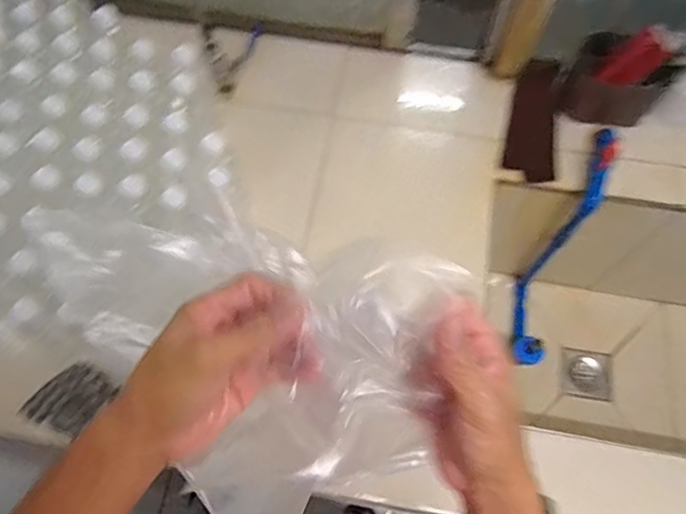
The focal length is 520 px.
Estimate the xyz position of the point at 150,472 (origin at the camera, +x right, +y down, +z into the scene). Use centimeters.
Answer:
(-12.0, 13.4, 32.2)

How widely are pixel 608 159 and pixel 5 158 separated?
34.61 inches

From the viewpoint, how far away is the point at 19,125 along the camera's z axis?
70.8 centimetres

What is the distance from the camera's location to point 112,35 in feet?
2.548

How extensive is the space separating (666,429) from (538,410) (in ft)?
0.821

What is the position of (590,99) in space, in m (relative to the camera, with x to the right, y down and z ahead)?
(0.422, -0.269, 0.889)

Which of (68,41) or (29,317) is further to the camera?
(68,41)

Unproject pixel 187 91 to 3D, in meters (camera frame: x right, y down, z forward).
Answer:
(-0.220, -0.235, 0.740)

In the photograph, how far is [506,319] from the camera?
1146 millimetres

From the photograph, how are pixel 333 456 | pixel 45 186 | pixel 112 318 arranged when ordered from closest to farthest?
pixel 333 456, pixel 112 318, pixel 45 186

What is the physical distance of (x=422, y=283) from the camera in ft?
1.009

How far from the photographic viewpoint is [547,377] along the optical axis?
1.140 m

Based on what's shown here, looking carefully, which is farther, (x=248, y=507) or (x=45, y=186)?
(x=45, y=186)

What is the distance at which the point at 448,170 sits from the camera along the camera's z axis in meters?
0.884

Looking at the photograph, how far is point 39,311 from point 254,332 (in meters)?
0.404

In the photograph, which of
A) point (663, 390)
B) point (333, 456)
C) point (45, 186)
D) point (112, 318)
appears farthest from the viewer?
point (663, 390)

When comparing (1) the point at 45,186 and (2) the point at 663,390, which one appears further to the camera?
(2) the point at 663,390

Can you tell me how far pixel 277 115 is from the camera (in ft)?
2.995

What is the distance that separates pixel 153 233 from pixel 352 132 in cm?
50.3

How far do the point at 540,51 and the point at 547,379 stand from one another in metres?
0.675

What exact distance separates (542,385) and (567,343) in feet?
0.368

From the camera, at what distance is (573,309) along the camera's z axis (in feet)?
3.906

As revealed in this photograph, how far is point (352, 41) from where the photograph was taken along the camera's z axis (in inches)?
38.38
